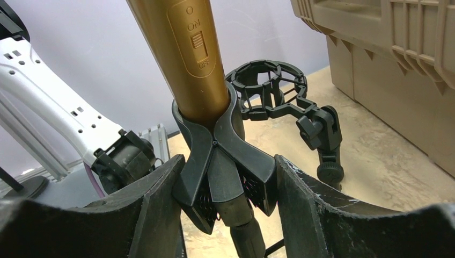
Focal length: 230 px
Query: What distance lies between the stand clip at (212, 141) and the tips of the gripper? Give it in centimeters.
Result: 2.7 cm
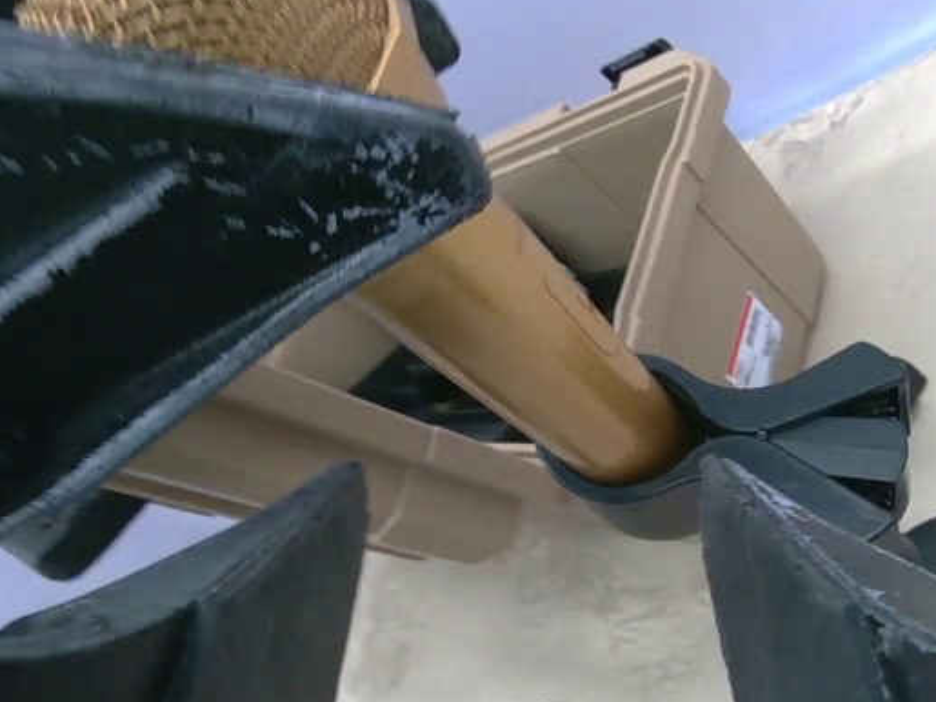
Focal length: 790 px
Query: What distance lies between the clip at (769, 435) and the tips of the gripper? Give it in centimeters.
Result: 7.6 cm
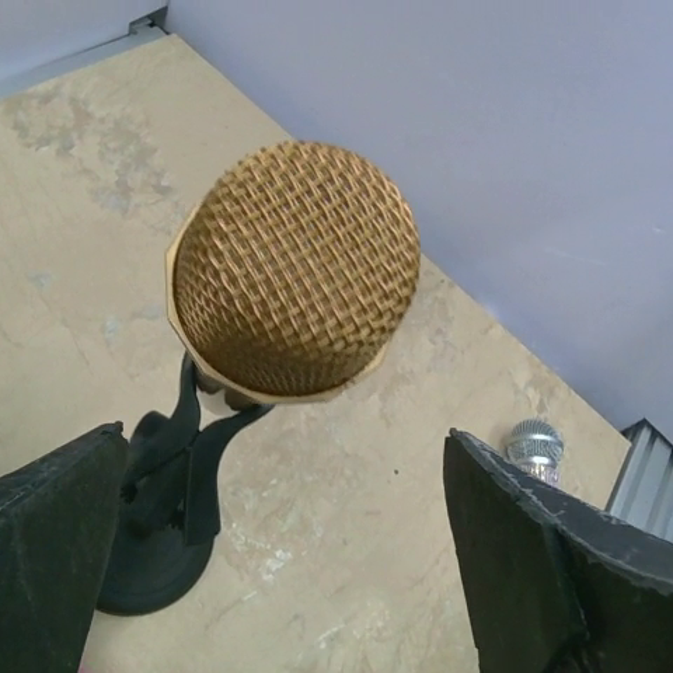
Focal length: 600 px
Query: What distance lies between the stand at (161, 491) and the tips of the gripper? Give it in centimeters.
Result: 10.5 cm
